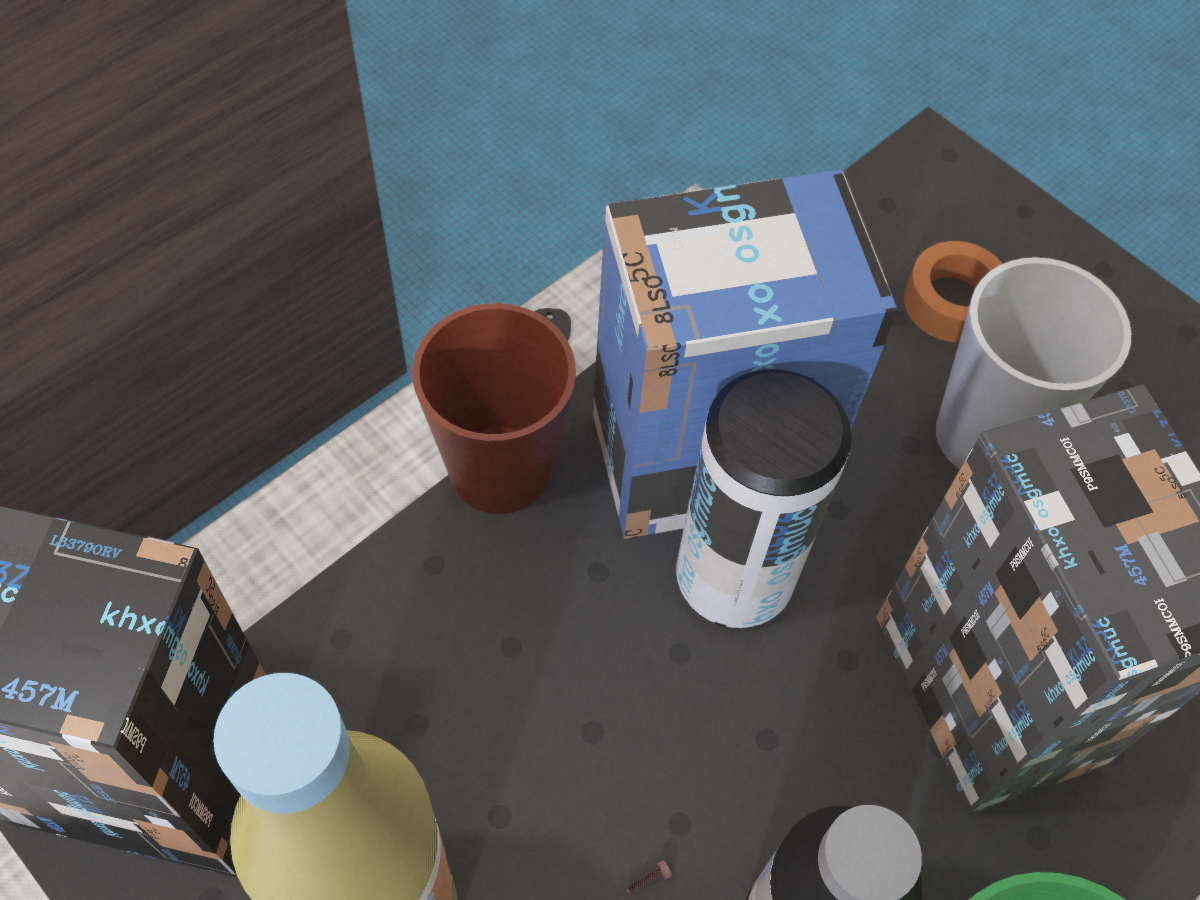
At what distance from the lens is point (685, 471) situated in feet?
1.822

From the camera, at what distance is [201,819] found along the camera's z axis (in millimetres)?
461

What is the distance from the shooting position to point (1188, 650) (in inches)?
16.07

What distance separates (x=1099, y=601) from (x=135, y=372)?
0.839m

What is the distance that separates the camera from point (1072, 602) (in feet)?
1.370

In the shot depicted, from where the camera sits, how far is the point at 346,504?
60.8 centimetres

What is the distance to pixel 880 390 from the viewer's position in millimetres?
646

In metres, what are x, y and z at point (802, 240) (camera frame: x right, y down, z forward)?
(0.075, -0.078, 0.493)

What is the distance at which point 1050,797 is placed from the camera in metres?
0.551

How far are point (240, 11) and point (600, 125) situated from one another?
2.318ft

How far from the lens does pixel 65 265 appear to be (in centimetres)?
92.6

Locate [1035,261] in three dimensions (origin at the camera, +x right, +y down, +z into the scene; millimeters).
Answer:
(187, -81, 568)

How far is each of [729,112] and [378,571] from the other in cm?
109.5

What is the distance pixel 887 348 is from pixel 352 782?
402mm

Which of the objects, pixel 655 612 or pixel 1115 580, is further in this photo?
pixel 655 612

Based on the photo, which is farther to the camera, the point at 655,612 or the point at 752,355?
the point at 655,612

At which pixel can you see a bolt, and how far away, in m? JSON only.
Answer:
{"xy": [651, 877], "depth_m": 0.524}

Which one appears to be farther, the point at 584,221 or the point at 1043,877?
the point at 584,221
